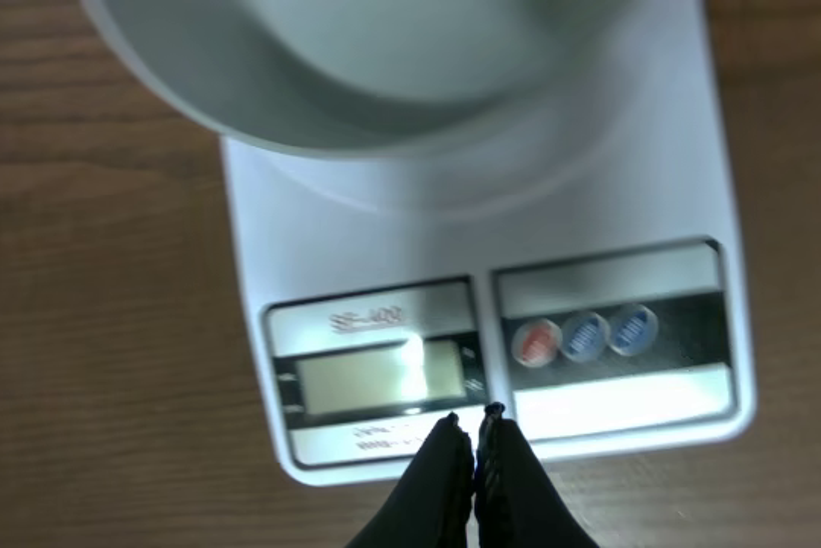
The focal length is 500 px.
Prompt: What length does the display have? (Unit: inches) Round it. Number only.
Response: 2

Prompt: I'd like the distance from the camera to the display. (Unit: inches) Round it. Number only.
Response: 6

